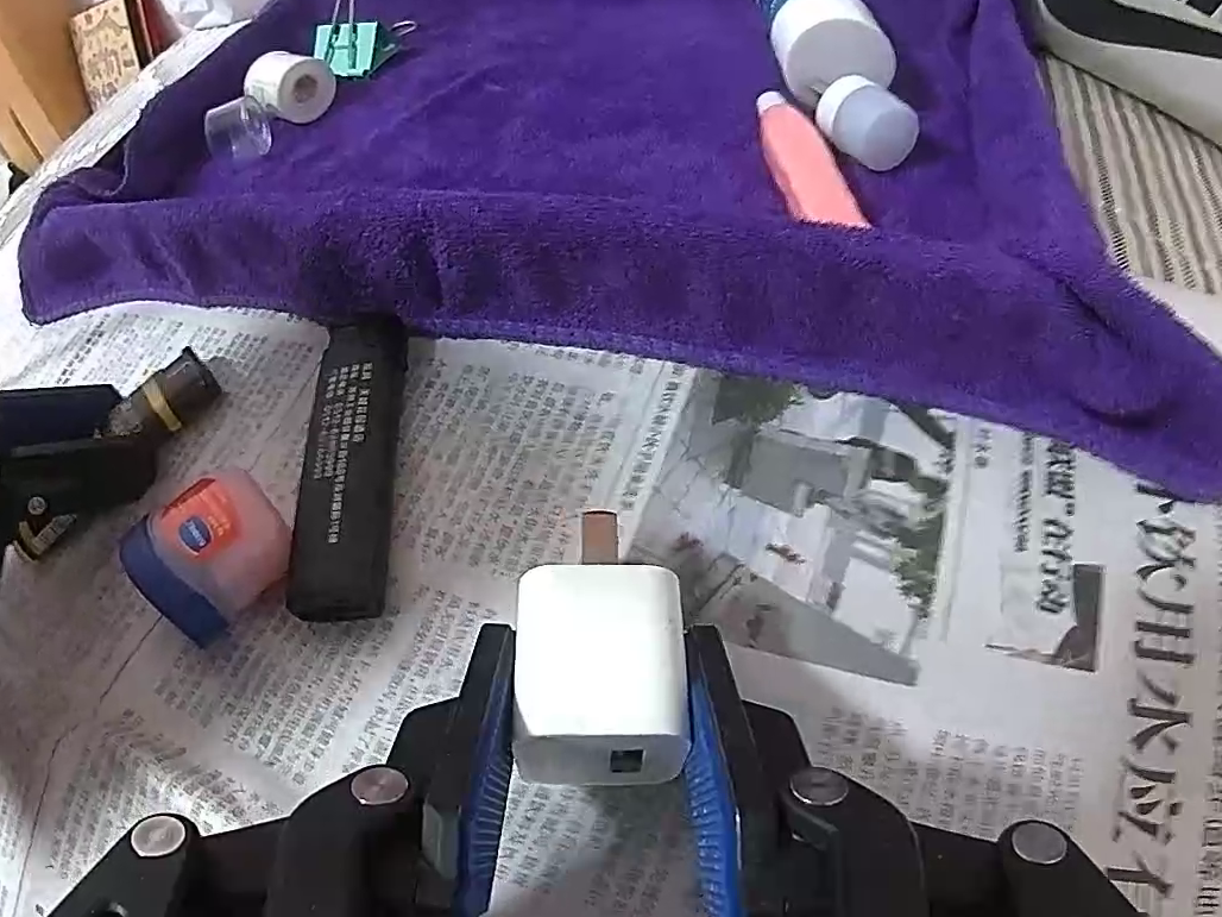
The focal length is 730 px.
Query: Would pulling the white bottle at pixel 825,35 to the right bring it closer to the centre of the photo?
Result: no
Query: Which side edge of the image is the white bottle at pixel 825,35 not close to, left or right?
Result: left
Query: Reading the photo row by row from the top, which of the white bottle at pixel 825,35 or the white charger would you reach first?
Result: the white bottle
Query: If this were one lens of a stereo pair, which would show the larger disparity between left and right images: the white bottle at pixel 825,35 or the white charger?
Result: the white charger
